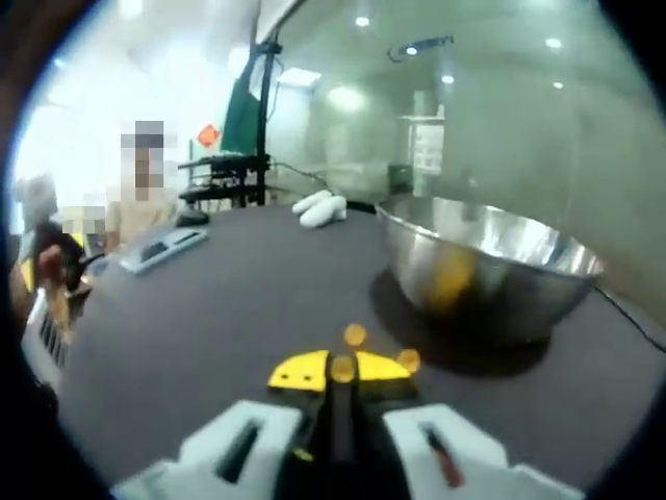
### does the candy @ (342, 368) sit closer to the lens than the point at (227, 320) does
Yep

### does the point at (251, 222) sit closer to the lens than the point at (332, 94) does
Yep

### does the point at (189, 147) sit closer to the lens than the point at (306, 275) does
Nope

### does the point at (343, 334) sit closer to the lens than the point at (311, 147) does
Yep

### How far off is the candy @ (342, 368) from the point at (227, 320), in mm?
103 millimeters

### Estimate the real-world distance between the point at (251, 222) and the point at (189, 147). I need it in mm.
3640 millimeters

